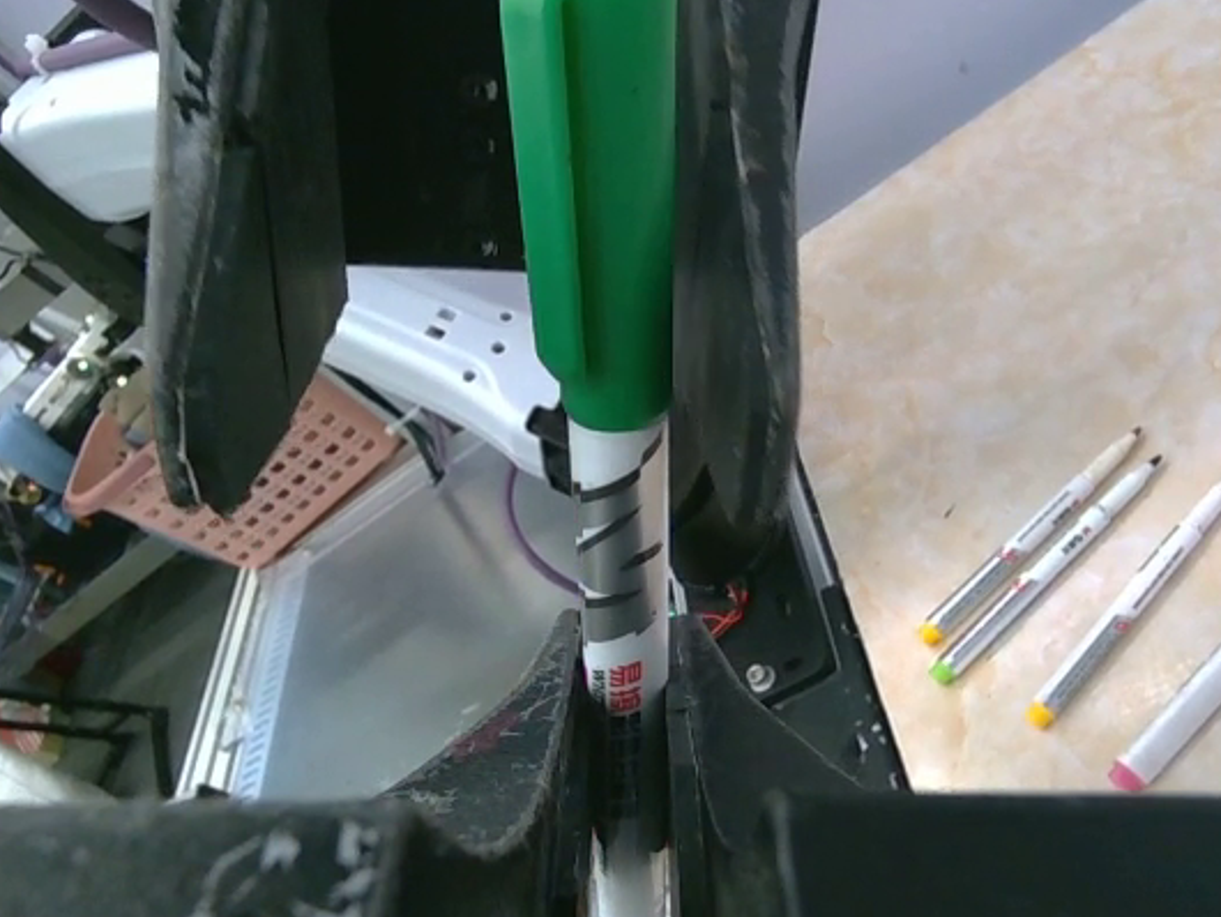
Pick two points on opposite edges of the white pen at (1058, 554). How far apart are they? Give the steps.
Physical span ≈ 13.2 cm
Edges: (938, 679), (1155, 456)
Span in the image = √((1155 − 938)² + (679 − 456)²) = 311 px
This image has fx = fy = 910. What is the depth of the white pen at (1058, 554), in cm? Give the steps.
Depth = focal length × physical span / span in the image = 910 × 13.2 / 311 = 38.6 cm
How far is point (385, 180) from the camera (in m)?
0.136
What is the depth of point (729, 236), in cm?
8.2
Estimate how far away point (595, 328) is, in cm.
7.8
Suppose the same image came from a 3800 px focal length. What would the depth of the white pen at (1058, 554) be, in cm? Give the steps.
Depth = focal length × physical span / span in the image = 3800 × 13.2 / 311 = 161.3 cm
